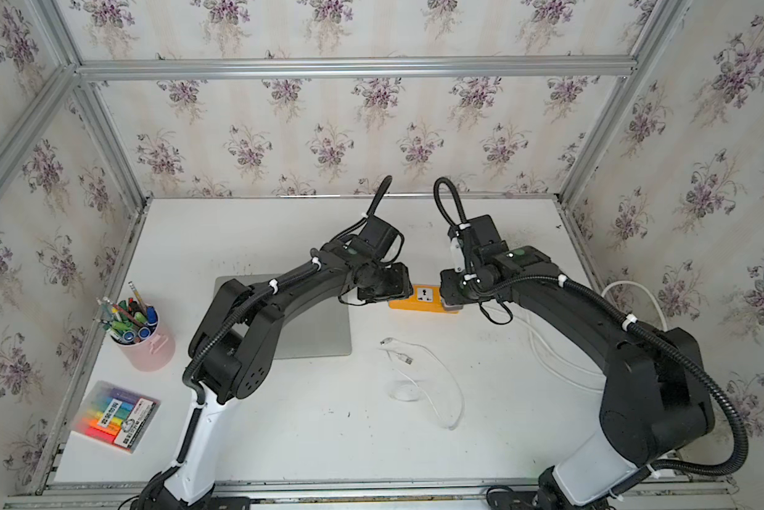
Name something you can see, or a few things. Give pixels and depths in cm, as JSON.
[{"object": "white charger cable", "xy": [411, 360], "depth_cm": 92.3}, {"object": "pink pen cup", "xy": [134, 325], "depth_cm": 83.8}]
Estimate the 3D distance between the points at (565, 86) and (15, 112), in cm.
113.0
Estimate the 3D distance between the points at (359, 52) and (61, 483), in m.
1.01
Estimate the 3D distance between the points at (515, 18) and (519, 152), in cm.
34.8
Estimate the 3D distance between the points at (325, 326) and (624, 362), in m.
0.62
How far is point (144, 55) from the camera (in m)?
0.95
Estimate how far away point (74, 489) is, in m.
0.80
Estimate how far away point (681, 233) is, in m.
0.88
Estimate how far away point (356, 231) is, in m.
0.79
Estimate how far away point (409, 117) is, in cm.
109.7
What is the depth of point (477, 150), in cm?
116.7
